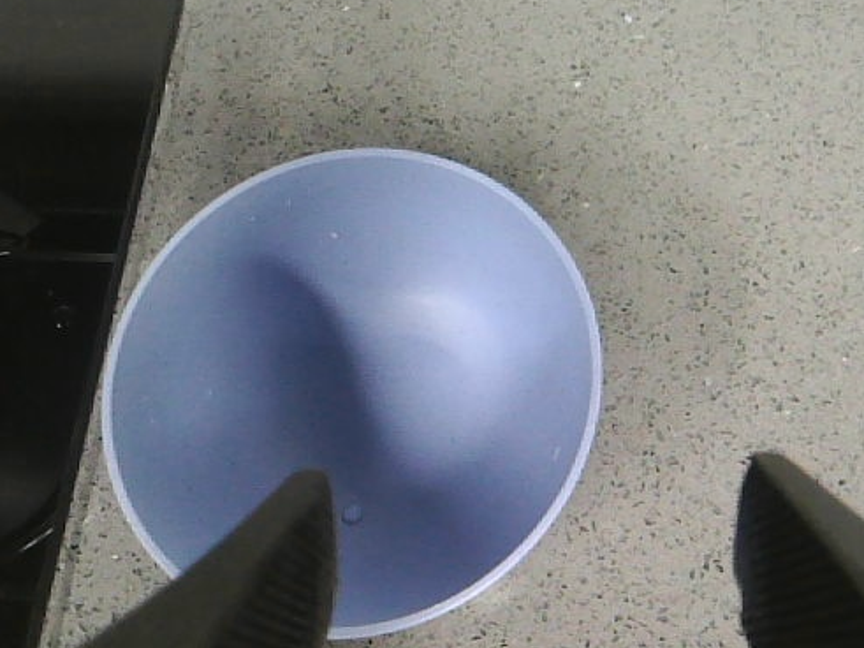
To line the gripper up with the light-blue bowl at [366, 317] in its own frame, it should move 63 mm left and 52 mm down.
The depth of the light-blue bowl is 323 mm.
